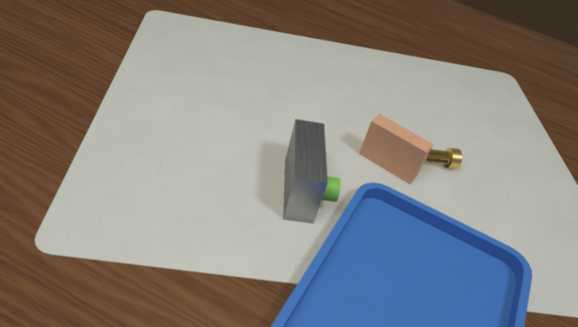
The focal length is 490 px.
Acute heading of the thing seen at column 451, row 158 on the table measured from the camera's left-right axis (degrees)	2°
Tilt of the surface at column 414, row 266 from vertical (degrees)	90°
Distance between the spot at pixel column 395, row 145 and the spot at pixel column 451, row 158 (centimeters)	8 cm
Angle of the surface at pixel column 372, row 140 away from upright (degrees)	0°
